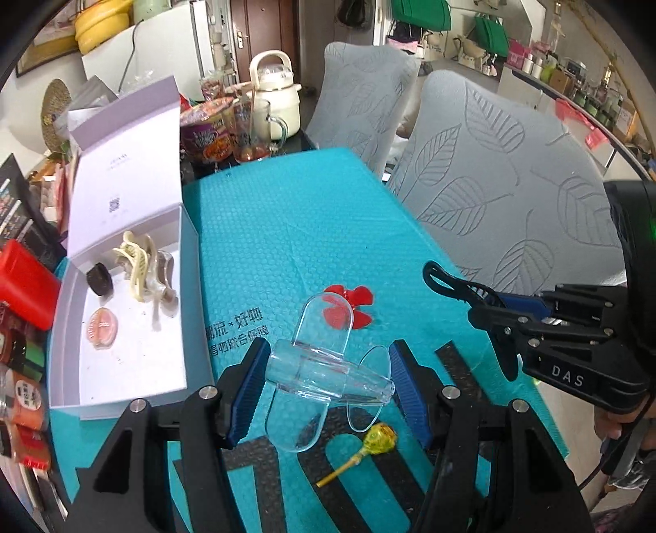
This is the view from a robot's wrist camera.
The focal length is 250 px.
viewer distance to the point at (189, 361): 17.6 cm
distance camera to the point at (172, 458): 16.3 cm
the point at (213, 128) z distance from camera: 36.9 cm
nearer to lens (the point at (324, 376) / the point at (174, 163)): The point at (324, 376)
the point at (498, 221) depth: 30.8 cm
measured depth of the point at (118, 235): 24.8 cm
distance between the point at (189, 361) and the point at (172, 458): 11.4 cm
